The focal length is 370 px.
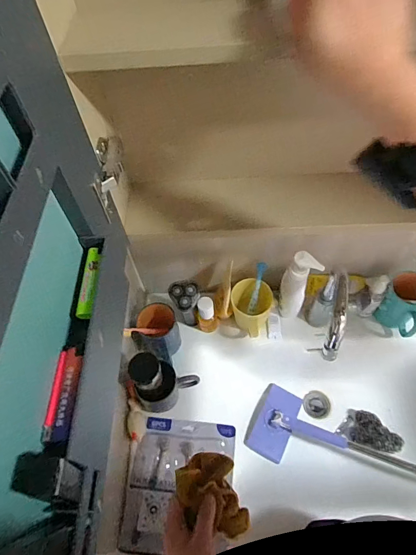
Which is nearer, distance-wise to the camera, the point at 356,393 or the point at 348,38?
the point at 348,38

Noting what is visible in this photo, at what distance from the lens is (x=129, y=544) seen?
23.60 inches

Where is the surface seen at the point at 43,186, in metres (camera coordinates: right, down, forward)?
(-0.122, -0.067, 0.274)

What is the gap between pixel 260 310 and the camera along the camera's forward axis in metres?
0.794

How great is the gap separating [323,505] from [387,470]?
5.48 inches

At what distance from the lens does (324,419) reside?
2.829 feet

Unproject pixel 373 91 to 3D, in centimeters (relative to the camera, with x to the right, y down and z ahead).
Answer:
(12.4, -13.9, 27.8)

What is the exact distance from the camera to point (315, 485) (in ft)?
2.439

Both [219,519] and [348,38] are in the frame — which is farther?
[219,519]

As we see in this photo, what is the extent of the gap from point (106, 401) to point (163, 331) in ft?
1.275

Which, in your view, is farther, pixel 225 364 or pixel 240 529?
pixel 225 364

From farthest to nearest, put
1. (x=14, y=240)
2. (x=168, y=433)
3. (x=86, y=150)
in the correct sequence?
(x=168, y=433) → (x=86, y=150) → (x=14, y=240)

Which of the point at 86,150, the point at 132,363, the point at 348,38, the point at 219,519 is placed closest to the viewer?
the point at 348,38

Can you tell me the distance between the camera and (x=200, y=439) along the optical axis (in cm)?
70.6

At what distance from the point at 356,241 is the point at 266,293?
0.218 m

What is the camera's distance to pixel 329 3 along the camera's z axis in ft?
0.881

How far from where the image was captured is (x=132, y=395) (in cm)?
71.7

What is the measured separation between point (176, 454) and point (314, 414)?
1.168 ft

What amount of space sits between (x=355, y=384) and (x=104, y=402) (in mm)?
707

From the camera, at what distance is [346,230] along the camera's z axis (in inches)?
30.67

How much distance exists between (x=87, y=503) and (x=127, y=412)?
407 millimetres

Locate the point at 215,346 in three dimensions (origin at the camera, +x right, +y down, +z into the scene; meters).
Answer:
(0.018, 0.158, 0.848)

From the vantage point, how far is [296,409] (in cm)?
86.1
